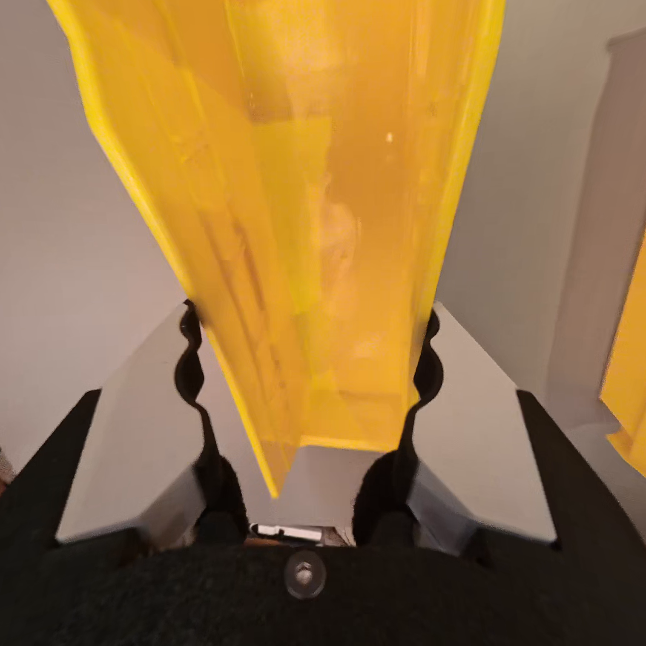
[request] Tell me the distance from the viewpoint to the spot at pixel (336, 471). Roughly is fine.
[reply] 0.36m.
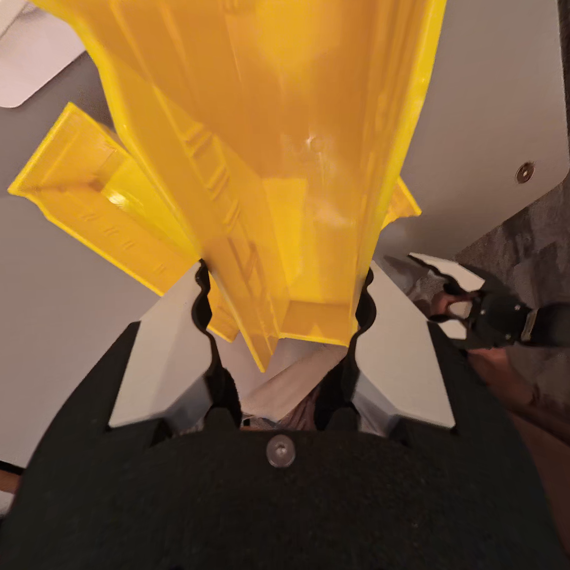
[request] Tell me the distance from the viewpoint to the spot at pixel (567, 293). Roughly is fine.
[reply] 1.46m.
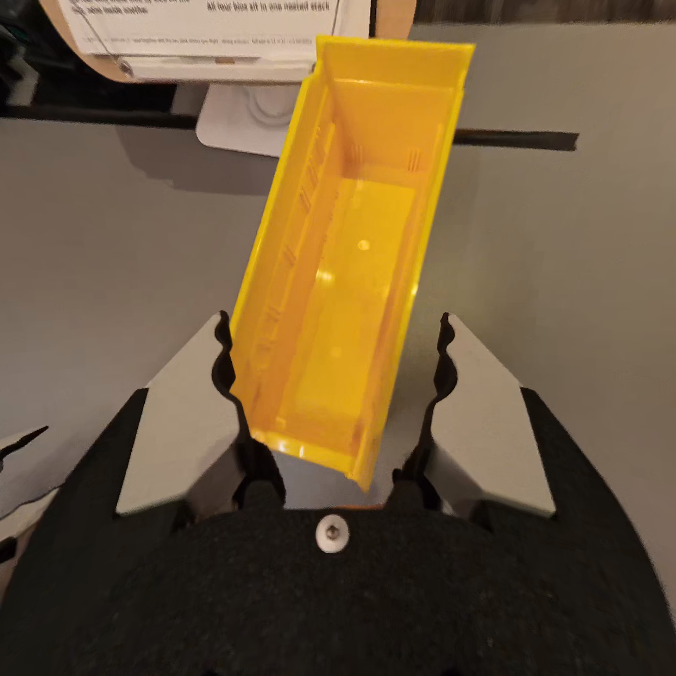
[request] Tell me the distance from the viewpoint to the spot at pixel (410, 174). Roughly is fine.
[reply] 0.29m.
